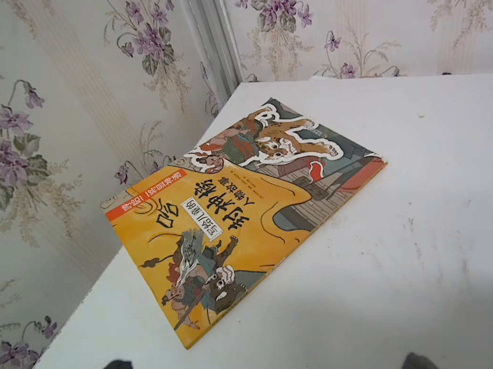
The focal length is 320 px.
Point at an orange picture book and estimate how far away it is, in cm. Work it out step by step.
Position in the image: (216, 216)
Opposite edges: (143, 277), (315, 121)
Apparent span = √((315 - 143)² + (277 - 121)²) = 232 px
Physical span ≈ 22.8 cm
Distance from the camera = focal length × physical span / apparent span = 320 × 22.8 / 232 = 31.4 cm
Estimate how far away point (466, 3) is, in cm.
36.0
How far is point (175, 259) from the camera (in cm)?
27.2
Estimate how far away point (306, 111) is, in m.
0.40
